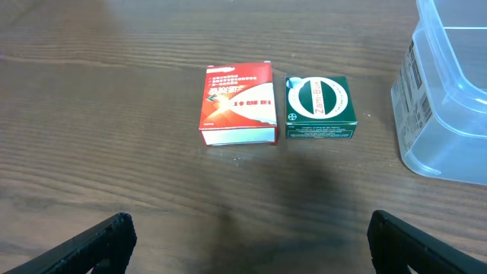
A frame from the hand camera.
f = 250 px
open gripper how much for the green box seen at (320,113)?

6.0 cm

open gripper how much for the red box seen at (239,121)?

7.0 cm

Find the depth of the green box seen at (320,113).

22.6 cm

